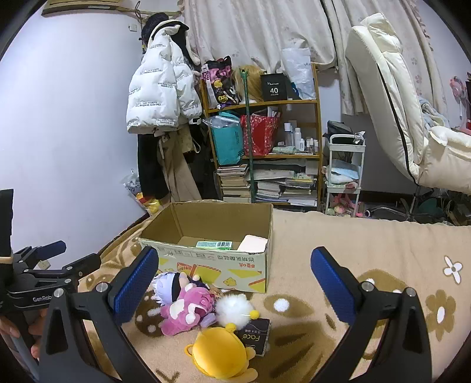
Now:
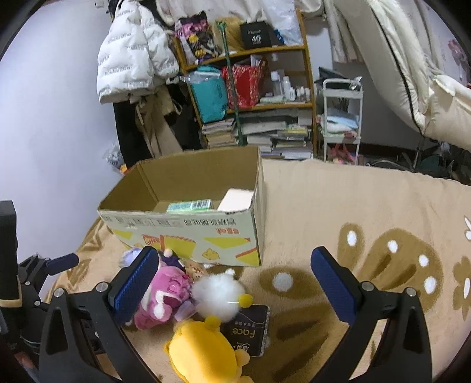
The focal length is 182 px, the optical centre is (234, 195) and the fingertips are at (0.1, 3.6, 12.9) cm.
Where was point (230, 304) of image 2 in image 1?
[243, 316]
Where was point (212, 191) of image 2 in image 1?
[232, 235]
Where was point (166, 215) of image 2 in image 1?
[203, 250]
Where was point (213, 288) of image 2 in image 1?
[232, 304]
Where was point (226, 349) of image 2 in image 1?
[238, 345]
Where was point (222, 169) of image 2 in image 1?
[242, 219]
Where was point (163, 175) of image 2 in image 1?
[192, 217]
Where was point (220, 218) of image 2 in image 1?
[244, 256]
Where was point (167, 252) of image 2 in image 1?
[195, 277]
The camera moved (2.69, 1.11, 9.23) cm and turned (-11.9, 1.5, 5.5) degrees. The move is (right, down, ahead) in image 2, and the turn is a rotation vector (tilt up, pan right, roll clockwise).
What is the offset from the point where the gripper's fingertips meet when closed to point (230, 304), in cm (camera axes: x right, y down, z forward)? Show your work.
Match in image 1: (243, 316)
Lens distortion: too large to triangulate
Estimated depth ≈ 17.2 cm
Right of the camera ≈ -0.4 cm
Down from the camera ≈ 11.8 cm
Offset = (right, down, depth) - fingertips = (-0.4, 11.8, 17.2) - (0.1, 3.6, 12.9) = (-0.5, 8.2, 4.3) cm
Between the fingers? no
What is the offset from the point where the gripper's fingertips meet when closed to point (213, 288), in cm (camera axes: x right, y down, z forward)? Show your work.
Match in image 1: (232, 304)
Lens distortion: too large to triangulate
Estimated depth ≈ 18.3 cm
Right of the camera ≈ -2.4 cm
Down from the camera ≈ 10.3 cm
Offset = (right, down, depth) - fingertips = (-2.4, 10.3, 18.3) - (0.1, 3.6, 12.9) = (-2.5, 6.7, 5.4) cm
Between the fingers? no
